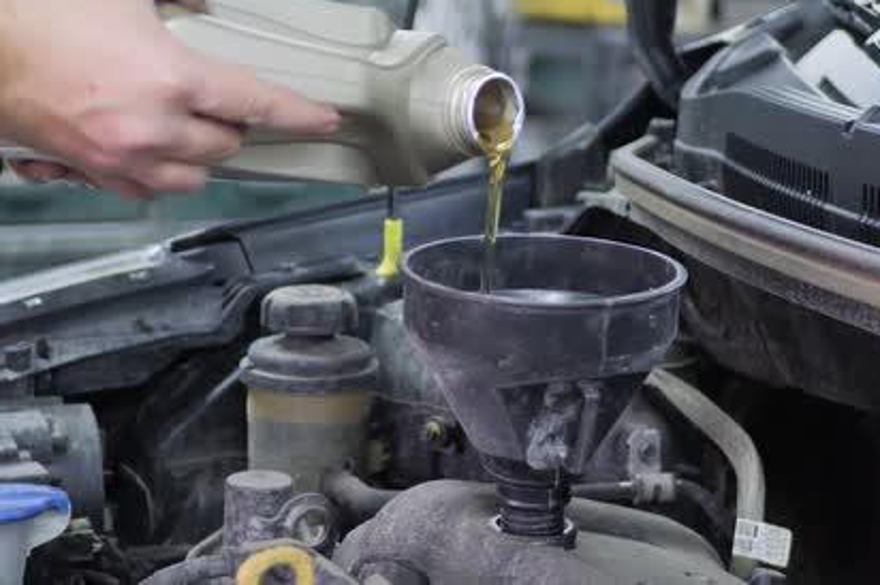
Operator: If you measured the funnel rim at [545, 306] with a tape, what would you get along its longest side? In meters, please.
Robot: The longest side of the funnel rim at [545, 306] is approximately 0.126 m.
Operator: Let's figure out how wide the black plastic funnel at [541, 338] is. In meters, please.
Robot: The black plastic funnel at [541, 338] is approximately 0.112 m in width.
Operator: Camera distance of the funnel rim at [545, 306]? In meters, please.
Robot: In camera coordinates, the funnel rim at [545, 306] has a depth of 1.015 m.
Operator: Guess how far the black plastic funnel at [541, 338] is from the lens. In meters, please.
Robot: From the viewpoint of this photo, the black plastic funnel at [541, 338] is 1.021 m away.
